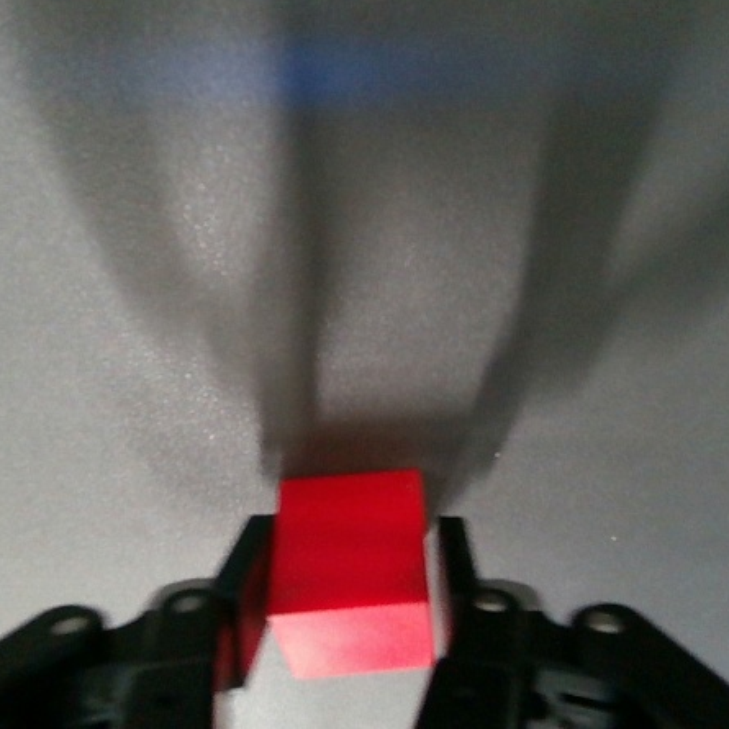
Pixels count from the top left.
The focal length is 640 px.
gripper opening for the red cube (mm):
33
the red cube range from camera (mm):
137
